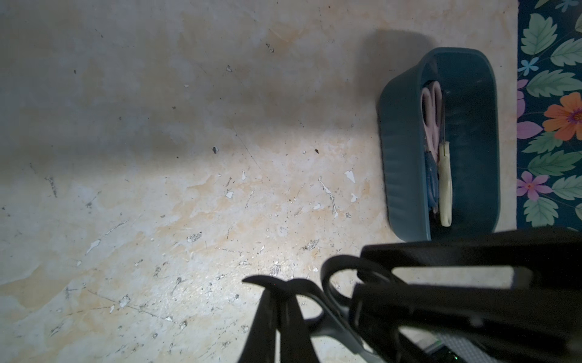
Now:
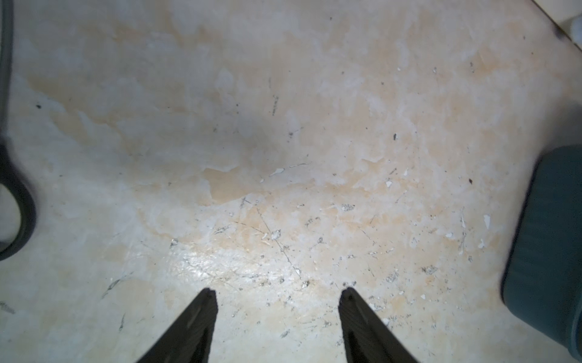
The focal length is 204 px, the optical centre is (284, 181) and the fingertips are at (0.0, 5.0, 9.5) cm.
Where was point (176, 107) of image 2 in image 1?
out of view
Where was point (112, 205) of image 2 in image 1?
out of view
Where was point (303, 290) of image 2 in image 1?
[184, 330]
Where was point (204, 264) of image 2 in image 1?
out of view
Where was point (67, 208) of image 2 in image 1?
out of view
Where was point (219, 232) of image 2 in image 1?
[54, 333]
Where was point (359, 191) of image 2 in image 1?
[200, 217]
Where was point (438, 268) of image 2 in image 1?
[319, 239]
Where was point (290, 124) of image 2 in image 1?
[83, 195]
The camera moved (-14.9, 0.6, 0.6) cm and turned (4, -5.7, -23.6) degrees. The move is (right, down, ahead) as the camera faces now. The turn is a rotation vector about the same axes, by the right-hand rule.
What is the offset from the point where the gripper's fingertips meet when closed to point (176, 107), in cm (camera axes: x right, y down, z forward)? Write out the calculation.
In image 1: out of view, so can't triangulate
Estimated depth ≈ 15.6 cm
Right of the camera ≈ -8.3 cm
Down from the camera ≈ -5.3 cm
Offset = (right, down, depth) − fingertips = (-8.3, -5.3, 15.6) − (0.0, 5.0, 9.5) = (-8.3, -10.3, 6.1) cm
Is that point where the fingertips would close? no
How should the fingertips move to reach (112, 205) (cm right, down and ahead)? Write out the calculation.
In image 1: out of view, so can't triangulate
Estimated depth ≈ 15.2 cm
Right of the camera = (x − centre x) × depth ÷ focal length = (112 − 284) × 15.2 ÷ 204 = -12.8 cm
Down from the camera = (y − centre y) × depth ÷ focal length = (205 − 181) × 15.2 ÷ 204 = 1.8 cm
Offset = (right, down, depth) − fingertips = (-12.8, 1.8, 15.2) − (0.0, 5.0, 9.5) = (-12.8, -3.2, 5.7) cm
Is that point where the fingertips would close? no
